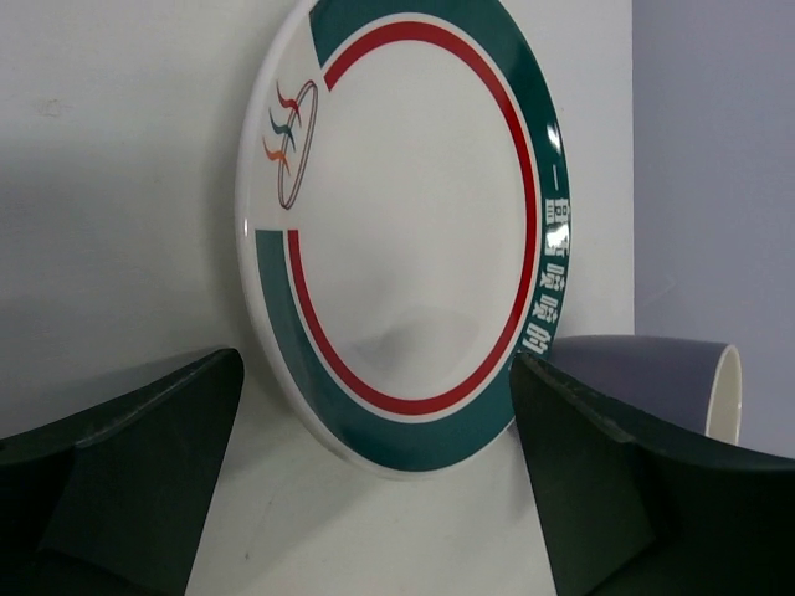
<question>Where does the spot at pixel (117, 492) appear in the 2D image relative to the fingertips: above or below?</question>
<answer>below</answer>
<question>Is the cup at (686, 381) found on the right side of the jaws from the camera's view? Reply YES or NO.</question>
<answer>YES</answer>
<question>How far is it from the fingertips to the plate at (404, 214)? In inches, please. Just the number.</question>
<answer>2.9</answer>
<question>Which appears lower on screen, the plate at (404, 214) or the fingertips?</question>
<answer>the fingertips</answer>
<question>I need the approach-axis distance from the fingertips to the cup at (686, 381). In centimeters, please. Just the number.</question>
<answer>2.9</answer>
